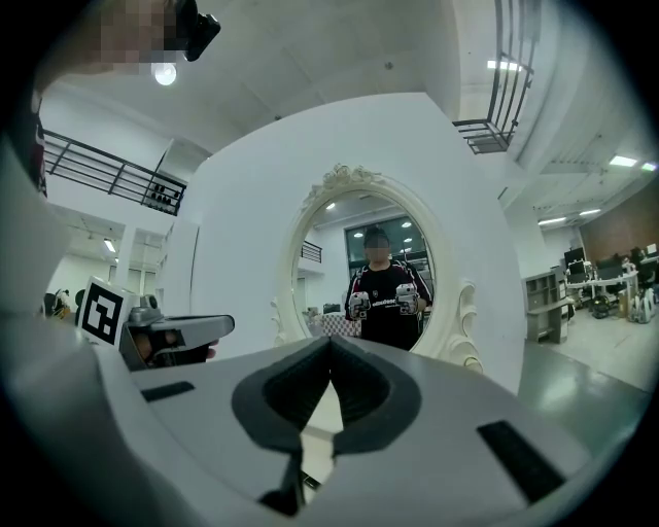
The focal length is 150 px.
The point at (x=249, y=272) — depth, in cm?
Roughly 66.6 cm.
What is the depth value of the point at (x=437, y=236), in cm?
Its depth is about 33.7 cm.
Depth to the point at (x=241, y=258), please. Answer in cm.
Looks like 71.6 cm.
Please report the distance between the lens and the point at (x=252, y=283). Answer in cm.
Around 64.3 cm.
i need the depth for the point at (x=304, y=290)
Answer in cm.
55.3 cm from the camera.
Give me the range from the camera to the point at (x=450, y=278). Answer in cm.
Its depth is about 30.6 cm.
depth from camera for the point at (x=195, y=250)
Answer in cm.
Roughly 122.1 cm from the viewpoint.
